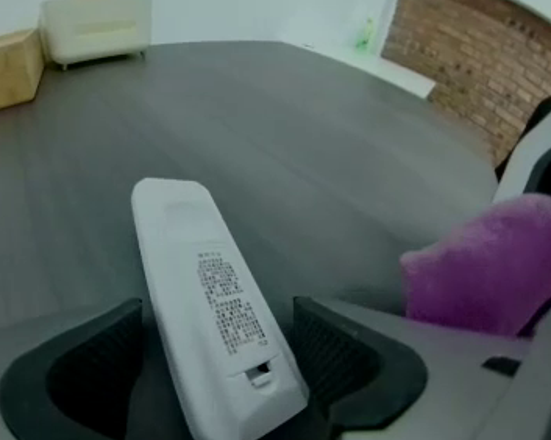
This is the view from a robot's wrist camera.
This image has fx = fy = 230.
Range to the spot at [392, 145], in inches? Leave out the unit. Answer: 11.9
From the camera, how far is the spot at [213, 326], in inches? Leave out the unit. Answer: 3.1
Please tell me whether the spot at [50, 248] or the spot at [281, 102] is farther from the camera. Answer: spot at [281, 102]
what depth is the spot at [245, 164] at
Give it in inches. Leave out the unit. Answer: 7.6
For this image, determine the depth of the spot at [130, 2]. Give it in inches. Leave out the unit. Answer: 10.1
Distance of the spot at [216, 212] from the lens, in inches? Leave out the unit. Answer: 4.3
